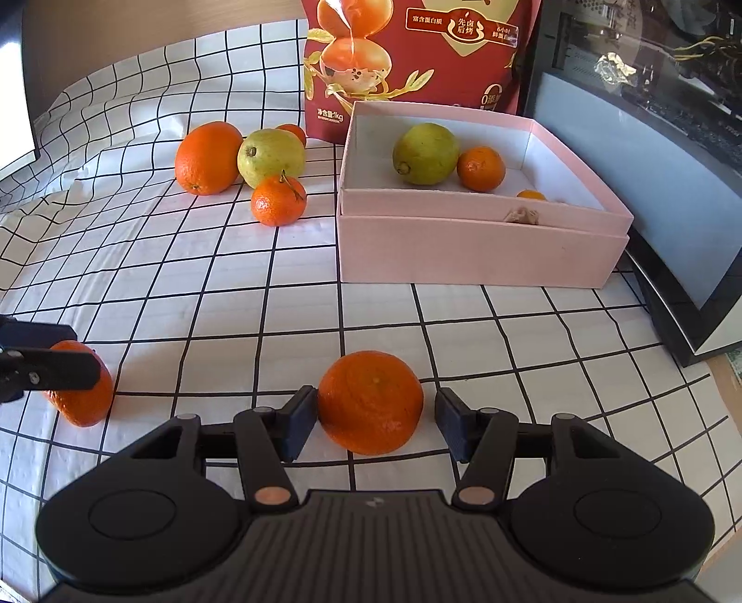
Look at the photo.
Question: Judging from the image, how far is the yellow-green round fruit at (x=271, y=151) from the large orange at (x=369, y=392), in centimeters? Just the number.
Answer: 23

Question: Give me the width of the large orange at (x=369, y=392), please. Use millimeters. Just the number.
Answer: 38

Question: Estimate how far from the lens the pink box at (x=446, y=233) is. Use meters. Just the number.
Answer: 0.19

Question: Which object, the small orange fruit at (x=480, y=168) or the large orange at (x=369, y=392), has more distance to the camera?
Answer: small orange fruit

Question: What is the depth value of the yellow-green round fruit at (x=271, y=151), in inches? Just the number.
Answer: 10

